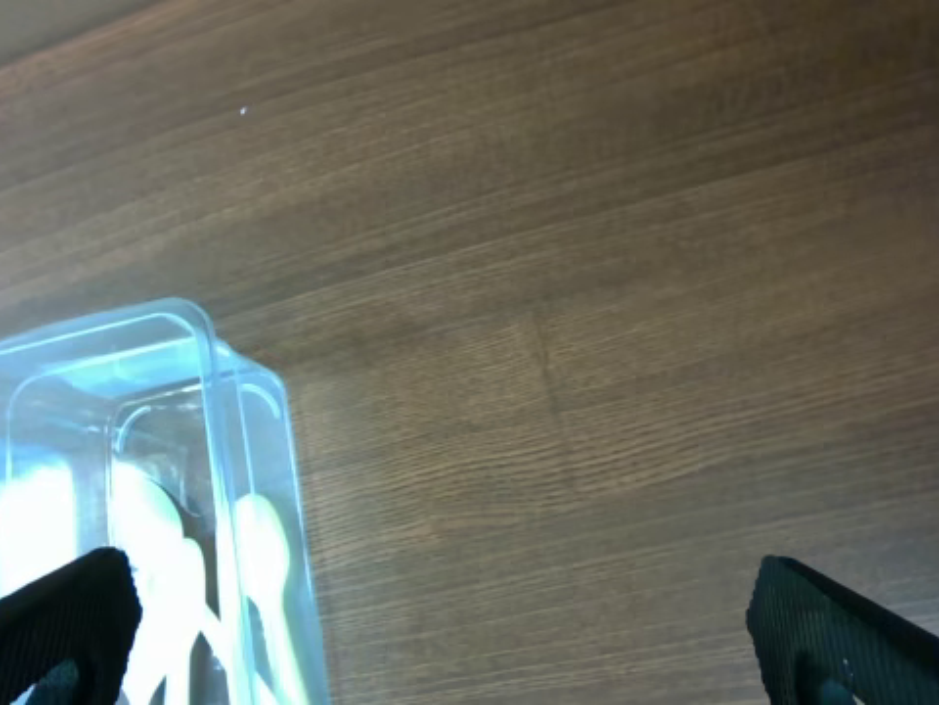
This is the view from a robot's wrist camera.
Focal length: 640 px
<question>From the wrist camera view, is the spoon at (263,539) on the gripper's left side?</question>
<answer>Yes.</answer>
<question>In the direction the fingers point, how far is the spoon at (263,539) ahead of the jaws, in centimeters? Round it.</question>
<answer>The approach-axis offset between the TCP and the spoon at (263,539) is 19 centimeters.</answer>
